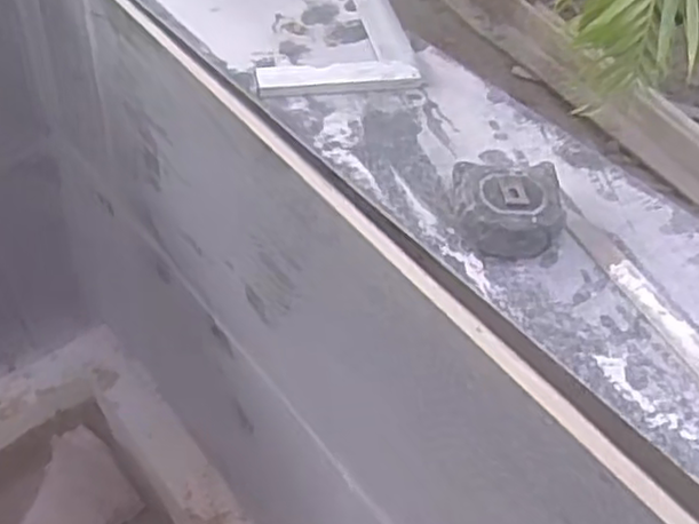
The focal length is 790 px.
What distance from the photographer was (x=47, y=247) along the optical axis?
4.906ft

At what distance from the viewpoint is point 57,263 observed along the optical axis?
5.001ft

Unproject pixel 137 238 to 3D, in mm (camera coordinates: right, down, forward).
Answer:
(-339, -38, 1257)

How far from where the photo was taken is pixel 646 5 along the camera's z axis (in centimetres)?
69.3

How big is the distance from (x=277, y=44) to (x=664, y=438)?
52.8 centimetres

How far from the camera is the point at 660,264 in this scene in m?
0.62

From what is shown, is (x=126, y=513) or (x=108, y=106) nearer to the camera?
(x=108, y=106)

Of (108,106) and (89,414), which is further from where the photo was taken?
(89,414)

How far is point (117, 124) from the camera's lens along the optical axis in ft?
3.64

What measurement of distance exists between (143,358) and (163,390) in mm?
115

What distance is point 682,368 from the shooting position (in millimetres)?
558

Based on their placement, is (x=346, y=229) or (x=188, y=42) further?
(x=188, y=42)

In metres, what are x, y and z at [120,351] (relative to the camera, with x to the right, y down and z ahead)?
(-0.483, 0.189, 1.668)

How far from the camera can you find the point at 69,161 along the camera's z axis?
1.39m

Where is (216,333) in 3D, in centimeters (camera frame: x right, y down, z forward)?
(-19.4, 10.4, 115.9)

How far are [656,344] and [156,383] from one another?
46.53 inches

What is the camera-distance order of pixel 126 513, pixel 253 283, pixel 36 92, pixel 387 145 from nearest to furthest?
pixel 387 145 → pixel 253 283 → pixel 36 92 → pixel 126 513

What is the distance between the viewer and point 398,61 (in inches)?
31.28

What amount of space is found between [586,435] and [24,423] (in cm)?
138.0

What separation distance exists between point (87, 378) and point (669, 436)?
138.7 cm

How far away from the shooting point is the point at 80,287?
1.57 meters

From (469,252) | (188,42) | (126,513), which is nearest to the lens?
(469,252)

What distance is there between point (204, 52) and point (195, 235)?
0.30 meters
